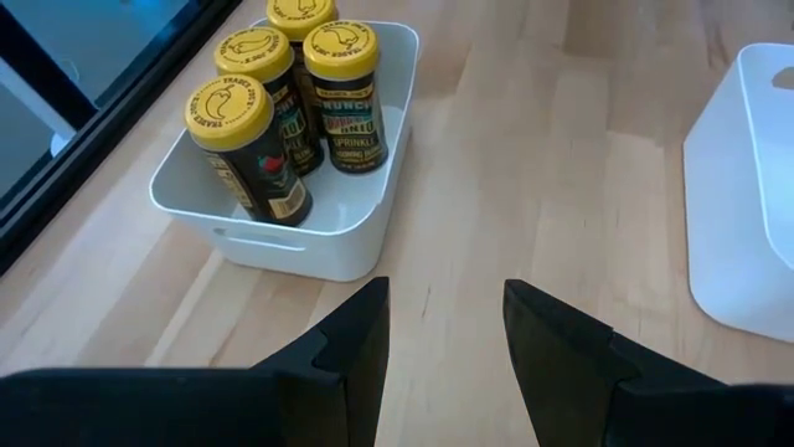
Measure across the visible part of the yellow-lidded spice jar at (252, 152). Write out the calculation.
Real size ≈ 4.4 cm
Edges: (217, 171), (280, 139)
Size in the image = √((280 - 217)² + (171 - 139)²) = 71 px
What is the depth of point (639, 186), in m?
0.322
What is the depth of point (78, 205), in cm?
33.5
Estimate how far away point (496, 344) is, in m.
0.262
